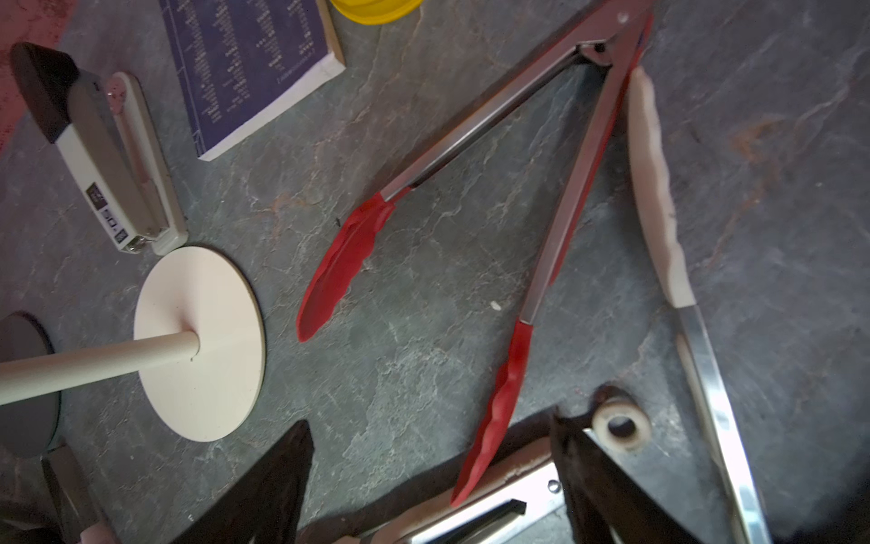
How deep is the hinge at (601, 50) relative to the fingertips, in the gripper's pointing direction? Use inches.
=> 4.0 in
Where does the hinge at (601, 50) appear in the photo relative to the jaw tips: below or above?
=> above
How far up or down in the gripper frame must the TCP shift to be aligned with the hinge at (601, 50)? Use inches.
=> 4.2 in up
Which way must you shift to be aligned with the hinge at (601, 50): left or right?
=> right
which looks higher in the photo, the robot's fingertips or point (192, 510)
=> the robot's fingertips
